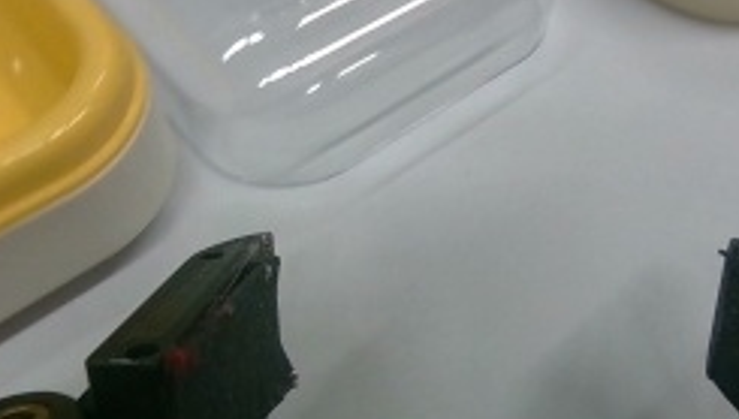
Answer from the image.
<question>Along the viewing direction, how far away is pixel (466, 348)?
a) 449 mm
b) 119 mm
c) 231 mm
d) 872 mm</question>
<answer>b)</answer>
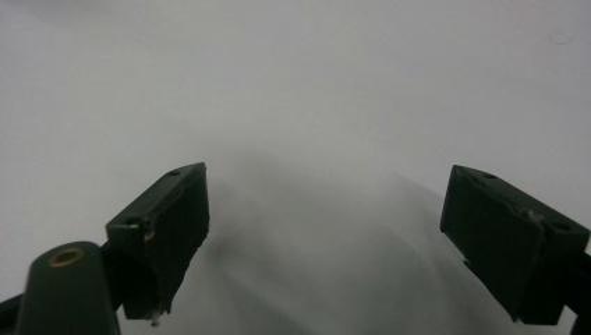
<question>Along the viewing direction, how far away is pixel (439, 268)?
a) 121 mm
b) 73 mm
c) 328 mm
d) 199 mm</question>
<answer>a)</answer>
